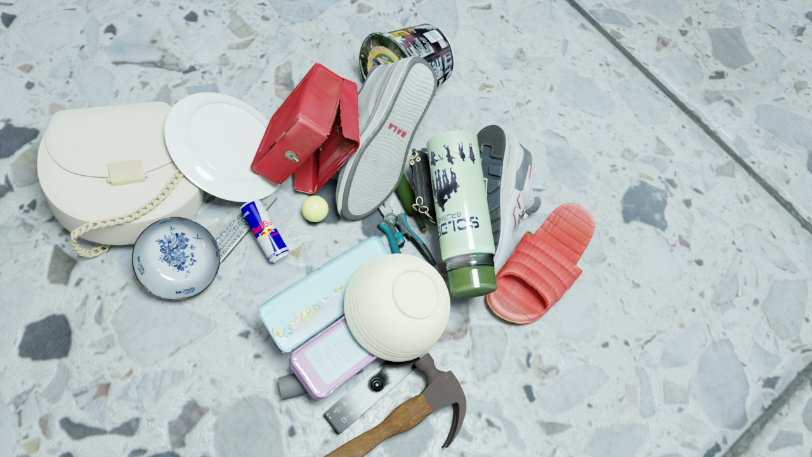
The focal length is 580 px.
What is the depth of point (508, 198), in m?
0.853
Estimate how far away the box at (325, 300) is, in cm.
79.8
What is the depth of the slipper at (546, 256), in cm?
89.1
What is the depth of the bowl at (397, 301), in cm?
78.1
